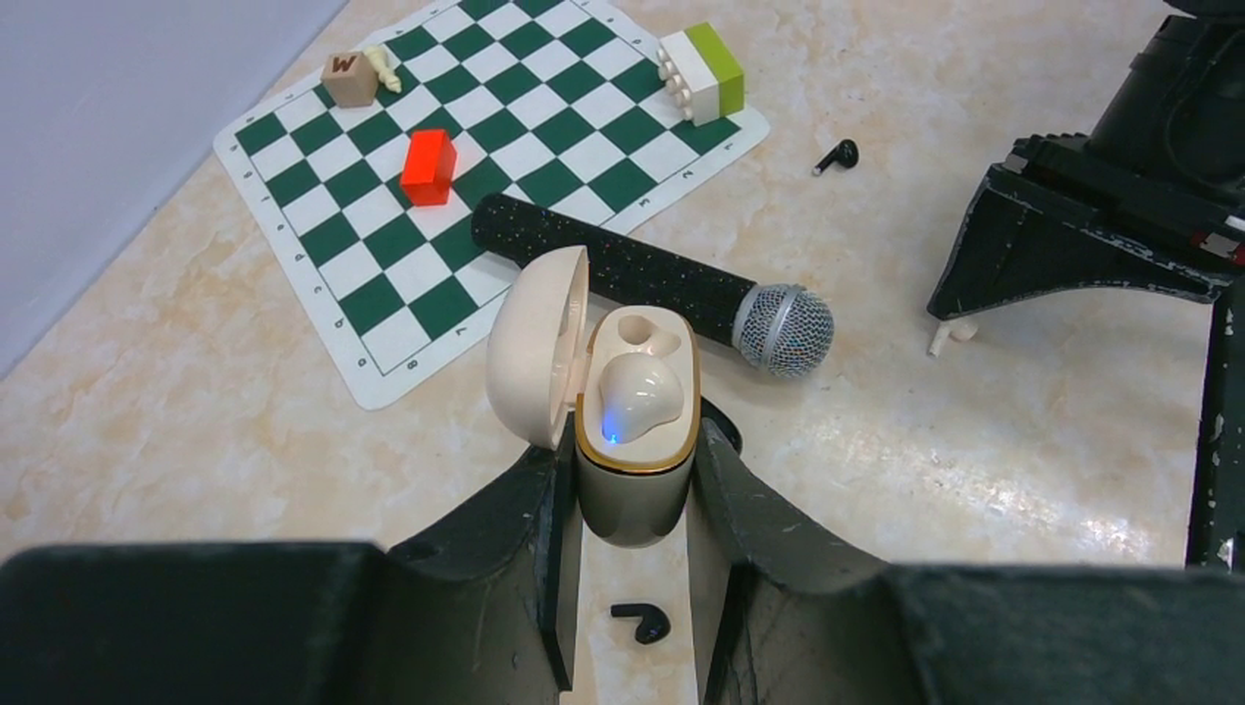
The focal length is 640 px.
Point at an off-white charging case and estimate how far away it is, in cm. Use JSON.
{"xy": [546, 367], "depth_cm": 10.6}
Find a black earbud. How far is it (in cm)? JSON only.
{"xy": [655, 623], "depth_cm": 30.3}
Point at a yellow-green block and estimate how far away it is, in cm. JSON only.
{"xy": [706, 43], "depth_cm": 44.9}
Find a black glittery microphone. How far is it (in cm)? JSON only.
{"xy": [771, 319], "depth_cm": 32.5}
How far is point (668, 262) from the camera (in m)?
0.36
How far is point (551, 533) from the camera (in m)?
0.09
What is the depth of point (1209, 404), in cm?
32.1
